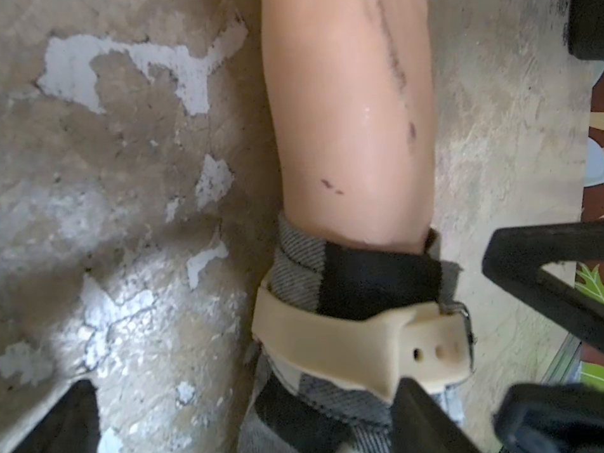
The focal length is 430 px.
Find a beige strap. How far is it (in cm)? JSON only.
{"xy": [409, 342], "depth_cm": 10.4}
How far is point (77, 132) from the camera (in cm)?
10.0
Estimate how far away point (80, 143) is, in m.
0.101
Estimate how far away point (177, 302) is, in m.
0.124
